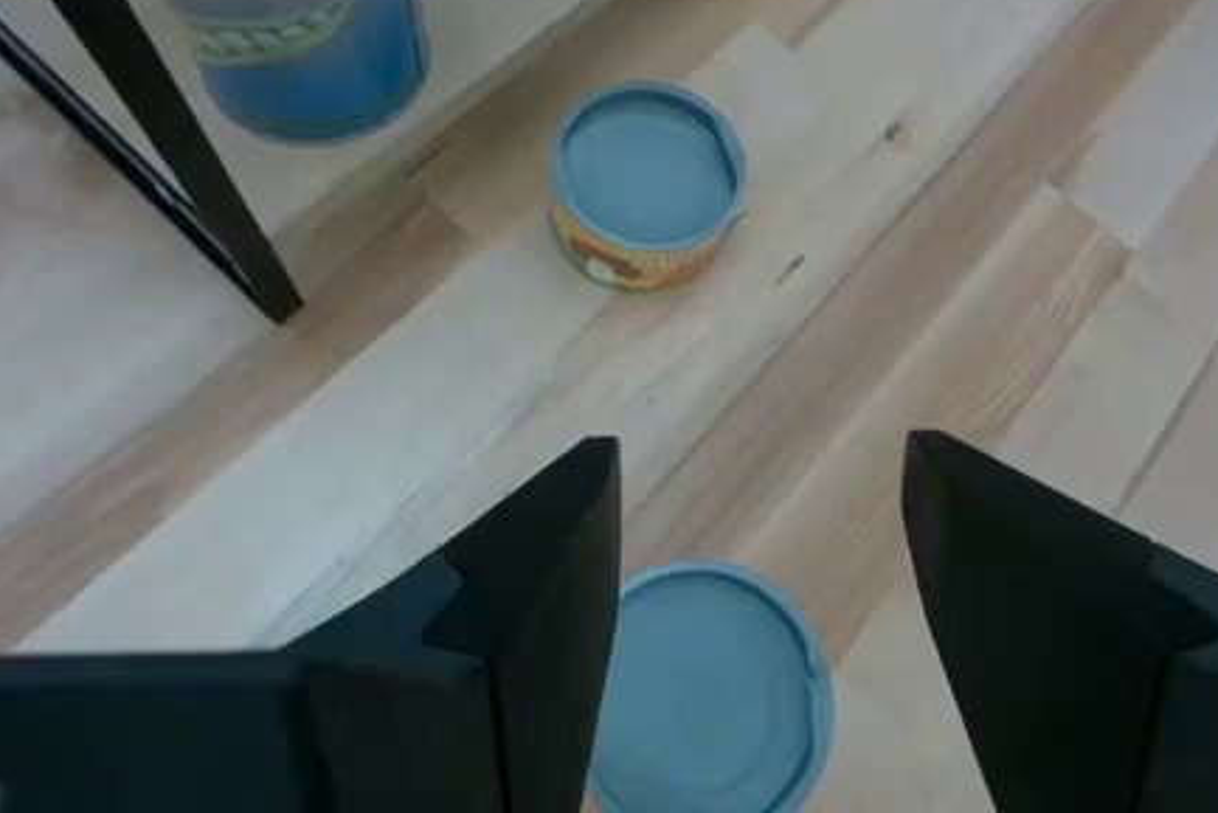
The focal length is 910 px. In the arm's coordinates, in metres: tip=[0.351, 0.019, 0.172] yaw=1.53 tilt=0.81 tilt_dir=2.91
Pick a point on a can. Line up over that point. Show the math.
Can: at (713, 687)
Where the gripper would land: (598, 636)
Error right in the picture: about 0.024 m
Error up in the picture: about -0.017 m
Picture right, in the arm's axes = (cos(yaw), sin(yaw)) = (cos(1.53), sin(1.53)) = (0.041, 0.999)
Picture up, in the arm's axes = (-sin(yaw), cos(yaw)) = (-0.999, 0.041)
Move = error right * picture right + error up * picture up = 0.024 * (0.041, 0.999) + (-0.017) * (-0.999, 0.041) = (0.018, 0.023) m
New position = tip + move = (0.351, 0.019) + (0.018, 0.023) = (0.369, 0.042) m
Length of the move = sqrt(0.018^2 + 0.023^2) = 0.029 m
Lined up already (within 0.02 m)? 0.029 >= 0.02, so no
